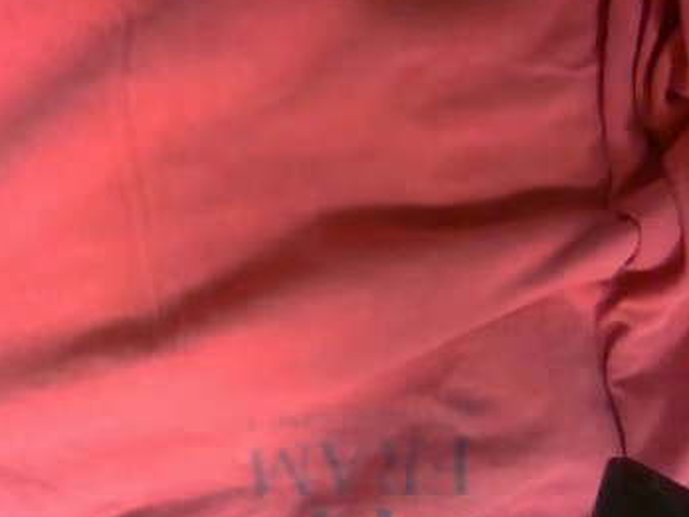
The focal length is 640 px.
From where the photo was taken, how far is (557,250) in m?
0.275

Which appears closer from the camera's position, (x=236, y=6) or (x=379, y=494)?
(x=236, y=6)

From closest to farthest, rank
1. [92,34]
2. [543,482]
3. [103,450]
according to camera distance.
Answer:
[92,34] → [103,450] → [543,482]

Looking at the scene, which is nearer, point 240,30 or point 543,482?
point 240,30

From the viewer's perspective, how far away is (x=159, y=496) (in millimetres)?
272

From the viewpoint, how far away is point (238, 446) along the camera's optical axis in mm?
272

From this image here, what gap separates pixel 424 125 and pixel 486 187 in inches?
1.39

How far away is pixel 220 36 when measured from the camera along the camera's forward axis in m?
0.242

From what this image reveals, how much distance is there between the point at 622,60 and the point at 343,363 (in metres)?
0.162

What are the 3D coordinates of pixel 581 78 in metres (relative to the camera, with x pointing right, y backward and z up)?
(0.091, -0.264, 0.070)

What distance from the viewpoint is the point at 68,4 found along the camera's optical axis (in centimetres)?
23.2

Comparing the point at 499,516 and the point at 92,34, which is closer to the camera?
the point at 92,34

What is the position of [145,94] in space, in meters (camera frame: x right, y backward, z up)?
(-0.077, -0.241, 0.063)

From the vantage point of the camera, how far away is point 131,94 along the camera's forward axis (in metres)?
0.241

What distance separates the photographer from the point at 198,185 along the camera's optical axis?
9.86 inches

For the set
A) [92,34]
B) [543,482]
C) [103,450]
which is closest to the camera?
[92,34]

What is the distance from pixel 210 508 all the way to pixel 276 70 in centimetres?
18.8

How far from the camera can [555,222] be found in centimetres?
27.3

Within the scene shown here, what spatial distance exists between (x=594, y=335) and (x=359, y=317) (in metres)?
0.101

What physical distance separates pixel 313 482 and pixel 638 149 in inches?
7.59

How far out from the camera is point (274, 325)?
26.5 centimetres

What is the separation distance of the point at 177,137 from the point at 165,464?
139 millimetres

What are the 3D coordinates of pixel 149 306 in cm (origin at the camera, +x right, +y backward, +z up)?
(-8.0, -25.6, -1.9)
